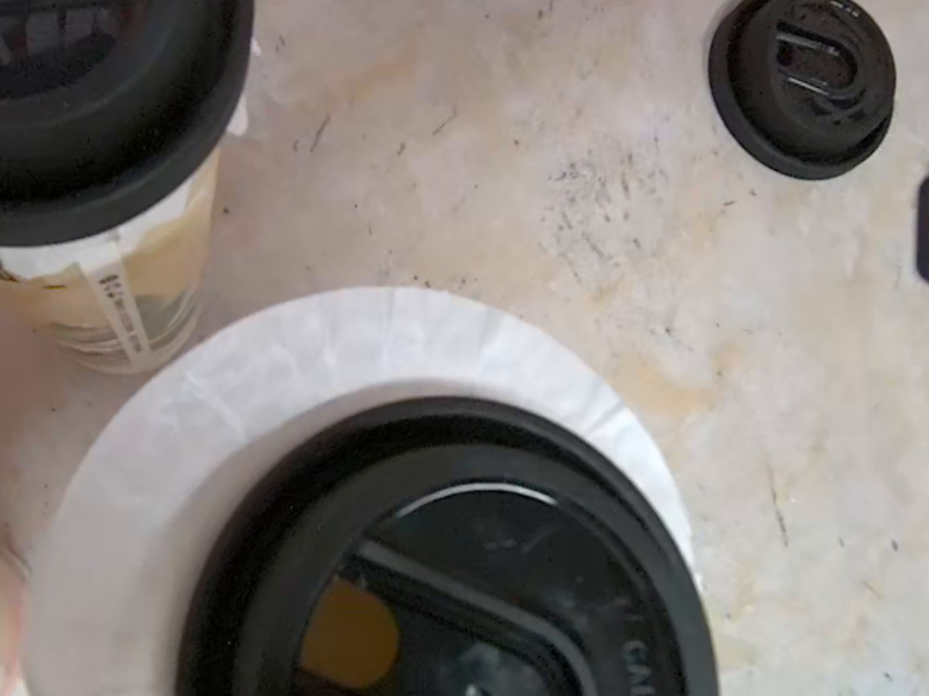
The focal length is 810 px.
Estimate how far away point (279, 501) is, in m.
0.12
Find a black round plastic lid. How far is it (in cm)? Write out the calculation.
Pixel: (803, 58)
Opposite edges: (710, 83), (895, 83)
Apparent size = 895 - 710 = 185 px
Real size ≈ 8.5 cm
Distance from the camera = focal length × real size / apparent size = 810 × 8.5 / 185 = 37.2 cm
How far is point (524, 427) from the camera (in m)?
0.13
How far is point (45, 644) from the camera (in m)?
0.12
